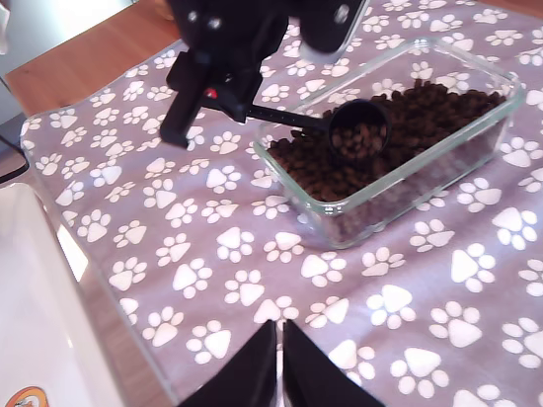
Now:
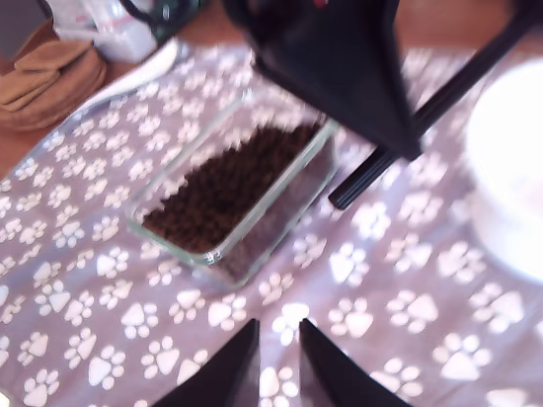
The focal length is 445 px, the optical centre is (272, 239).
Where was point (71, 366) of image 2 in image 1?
[160, 263]
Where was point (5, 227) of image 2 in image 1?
[132, 111]
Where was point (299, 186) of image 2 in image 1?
[444, 162]
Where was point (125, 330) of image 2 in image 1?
[218, 249]
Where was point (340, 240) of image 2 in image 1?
[471, 237]
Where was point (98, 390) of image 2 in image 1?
[178, 296]
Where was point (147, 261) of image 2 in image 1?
[256, 188]
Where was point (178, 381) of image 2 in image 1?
[255, 319]
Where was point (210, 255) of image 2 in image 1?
[329, 205]
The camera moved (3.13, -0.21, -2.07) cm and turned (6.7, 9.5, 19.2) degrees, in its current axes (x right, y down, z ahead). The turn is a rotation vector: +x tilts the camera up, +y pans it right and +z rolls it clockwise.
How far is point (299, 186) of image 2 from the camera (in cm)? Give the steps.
Match in image 1: (444, 162)
Lens distortion: small
Corrected for the turn = (444, 162) rotated by (-6.7, -9.5, -19.2) degrees = (339, 179)
Shift in x = 339 − 299 = 40 px
Pixels from centre = 339 − 272 = 67 px
Depth = (focal length × move right − pixels from centre × move ahead) / shift = (445 × 3.13 − 67 × (-2.07)) / 40 = (1392.85 − (-138.69)) / 40 = 1531.54 / 40 = 38.3 cm
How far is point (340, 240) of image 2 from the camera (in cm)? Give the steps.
Match in image 1: (471, 237)
Lens distortion: small
Corrected for the turn = (471, 237) rotated by (-6.7, -9.5, -19.2) degrees = (386, 237)
Shift in x = 386 − 340 = 46 px
Pixels from centre = 386 − 272 = 114 px
Depth = (focal length × move right − pixels from centre × move ahead) / shift = (445 × 3.13 − 114 × (-2.07)) / 46 = (1392.85 − (-235.98)) / 46 = 1628.83 / 46 = 35.4 cm
